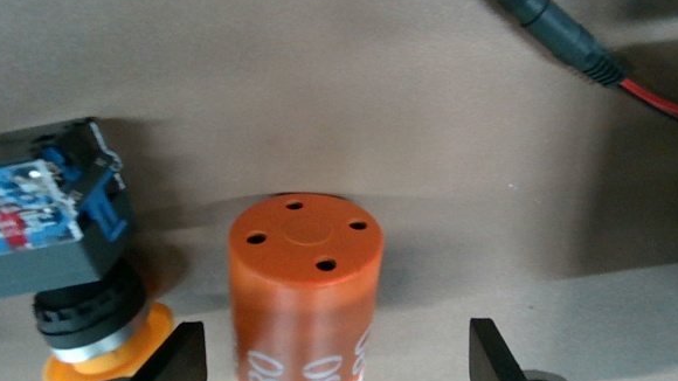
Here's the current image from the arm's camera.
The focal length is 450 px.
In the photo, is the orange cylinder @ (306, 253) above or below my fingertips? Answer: The orange cylinder @ (306, 253) appears above the fingertips in the photo.
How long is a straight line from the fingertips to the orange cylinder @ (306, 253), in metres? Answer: Something like 0.053 metres.
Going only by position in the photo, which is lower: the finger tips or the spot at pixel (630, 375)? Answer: In the photo, the spot at pixel (630, 375) appears lower than the finger tips.
